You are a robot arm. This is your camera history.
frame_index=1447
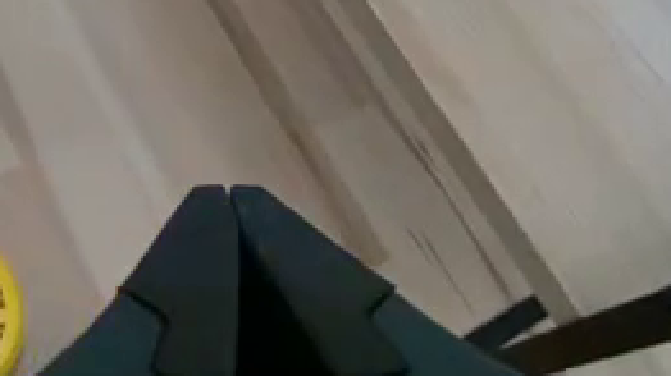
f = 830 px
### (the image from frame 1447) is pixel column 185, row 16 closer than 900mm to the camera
Yes.

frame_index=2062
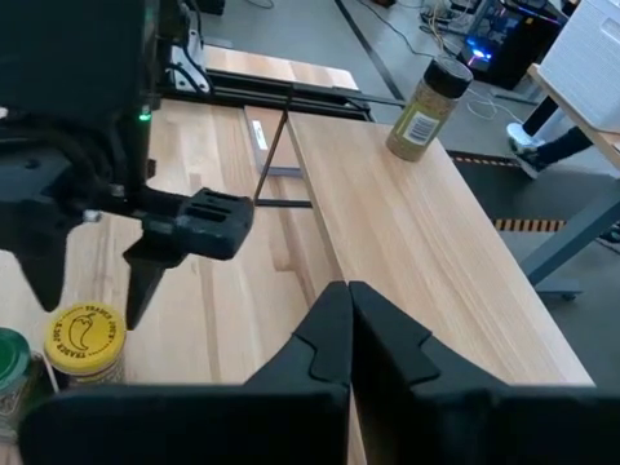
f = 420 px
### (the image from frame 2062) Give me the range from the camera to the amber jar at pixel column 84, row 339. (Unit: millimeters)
282mm.

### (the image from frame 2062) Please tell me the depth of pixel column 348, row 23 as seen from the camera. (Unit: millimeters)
3217mm.

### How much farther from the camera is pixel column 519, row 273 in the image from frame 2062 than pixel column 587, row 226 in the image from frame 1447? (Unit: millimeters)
156mm.

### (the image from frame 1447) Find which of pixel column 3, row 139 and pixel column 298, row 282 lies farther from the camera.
Pixel column 3, row 139.

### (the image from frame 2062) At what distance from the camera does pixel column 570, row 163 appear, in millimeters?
2908mm.

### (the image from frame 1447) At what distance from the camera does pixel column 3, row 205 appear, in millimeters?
336mm.

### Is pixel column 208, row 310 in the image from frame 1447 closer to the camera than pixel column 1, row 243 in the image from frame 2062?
Yes.

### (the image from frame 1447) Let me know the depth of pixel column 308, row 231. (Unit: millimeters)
90mm.

